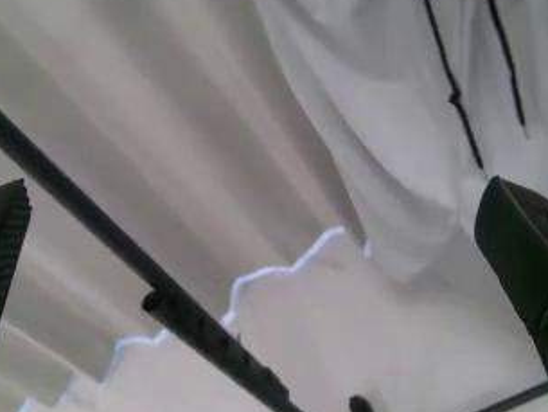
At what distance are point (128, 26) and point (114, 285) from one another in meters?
0.680

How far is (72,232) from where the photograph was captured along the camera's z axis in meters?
1.263

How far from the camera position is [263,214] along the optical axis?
1.385 meters

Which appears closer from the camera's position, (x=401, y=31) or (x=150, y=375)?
(x=401, y=31)

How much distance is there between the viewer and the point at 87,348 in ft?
4.985

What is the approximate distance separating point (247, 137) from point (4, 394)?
3.281 ft

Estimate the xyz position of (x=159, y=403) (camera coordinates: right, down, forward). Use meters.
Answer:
(-0.291, 0.500, 1.432)

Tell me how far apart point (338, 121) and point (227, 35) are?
1.694 ft

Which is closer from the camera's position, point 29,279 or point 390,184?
point 390,184

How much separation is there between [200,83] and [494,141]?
0.699 m

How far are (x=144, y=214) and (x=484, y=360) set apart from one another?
29.70 inches

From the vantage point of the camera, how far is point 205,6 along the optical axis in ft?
3.316

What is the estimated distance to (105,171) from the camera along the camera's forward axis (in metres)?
1.174

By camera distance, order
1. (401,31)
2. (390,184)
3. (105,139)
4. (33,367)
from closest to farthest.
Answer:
(401,31), (390,184), (105,139), (33,367)

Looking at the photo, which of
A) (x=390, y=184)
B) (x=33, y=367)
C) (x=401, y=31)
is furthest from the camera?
(x=33, y=367)

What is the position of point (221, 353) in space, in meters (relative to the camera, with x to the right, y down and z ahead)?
(-0.060, 0.166, 0.649)

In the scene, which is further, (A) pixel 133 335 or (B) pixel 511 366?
(A) pixel 133 335

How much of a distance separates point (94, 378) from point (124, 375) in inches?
3.73

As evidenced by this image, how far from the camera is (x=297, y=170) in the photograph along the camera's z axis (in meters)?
1.308

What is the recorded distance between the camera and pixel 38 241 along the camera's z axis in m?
1.251

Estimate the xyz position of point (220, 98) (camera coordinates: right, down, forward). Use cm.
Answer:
(-10.9, -21.3, 115.0)

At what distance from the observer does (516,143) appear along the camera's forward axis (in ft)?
1.681

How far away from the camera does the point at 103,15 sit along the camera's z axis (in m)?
0.970
